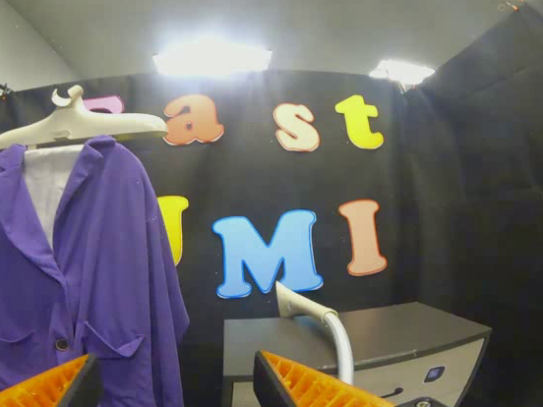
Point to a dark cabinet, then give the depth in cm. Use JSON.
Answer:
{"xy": [404, 336], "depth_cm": 52.4}

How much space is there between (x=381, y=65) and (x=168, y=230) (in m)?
3.462

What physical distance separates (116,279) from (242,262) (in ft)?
2.014

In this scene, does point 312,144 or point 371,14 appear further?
point 371,14

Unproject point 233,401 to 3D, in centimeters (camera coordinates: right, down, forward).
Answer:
(-3.2, 32.7, 38.4)

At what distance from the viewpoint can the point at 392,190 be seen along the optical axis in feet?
3.851

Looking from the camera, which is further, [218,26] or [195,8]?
[218,26]

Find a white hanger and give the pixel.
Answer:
[74, 125]

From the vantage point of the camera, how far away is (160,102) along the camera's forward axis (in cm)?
110.5

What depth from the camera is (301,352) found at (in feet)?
1.608

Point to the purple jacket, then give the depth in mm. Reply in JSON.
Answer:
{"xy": [74, 286], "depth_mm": 392}

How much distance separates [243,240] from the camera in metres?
1.030

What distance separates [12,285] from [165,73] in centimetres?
108.0

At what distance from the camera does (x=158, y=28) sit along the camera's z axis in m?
2.526

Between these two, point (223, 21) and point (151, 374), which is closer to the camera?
point (151, 374)

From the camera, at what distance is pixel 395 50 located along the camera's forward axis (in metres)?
3.024

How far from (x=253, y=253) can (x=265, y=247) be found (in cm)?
4.4

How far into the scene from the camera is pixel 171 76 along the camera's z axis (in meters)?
1.144

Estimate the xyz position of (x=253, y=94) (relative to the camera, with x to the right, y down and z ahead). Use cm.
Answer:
(-4.9, -48.1, 119.1)

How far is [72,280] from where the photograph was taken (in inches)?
15.53
